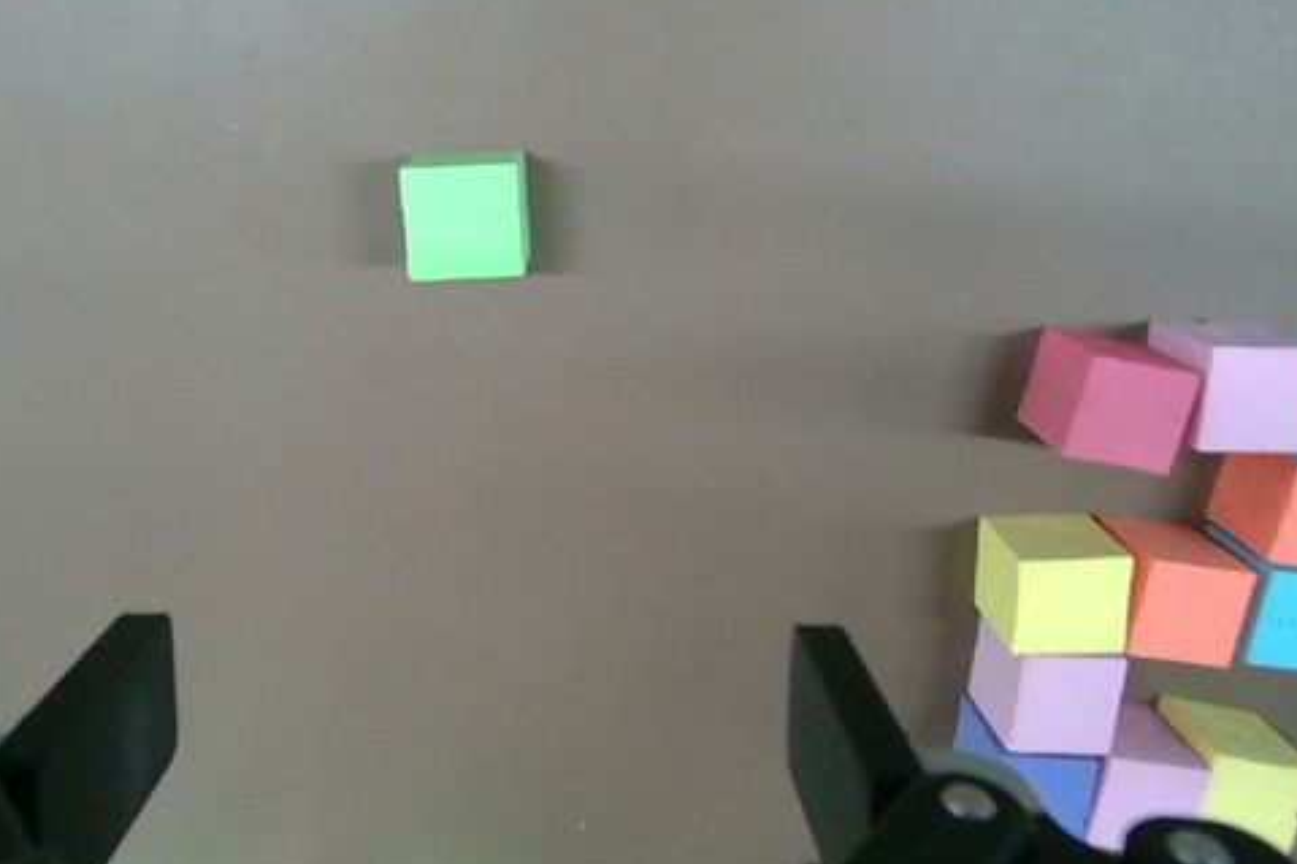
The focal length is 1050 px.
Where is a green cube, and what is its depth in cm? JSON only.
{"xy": [464, 220], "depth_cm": 54.2}
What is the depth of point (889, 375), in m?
0.623
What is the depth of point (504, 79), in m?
0.587
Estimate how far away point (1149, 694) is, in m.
0.666
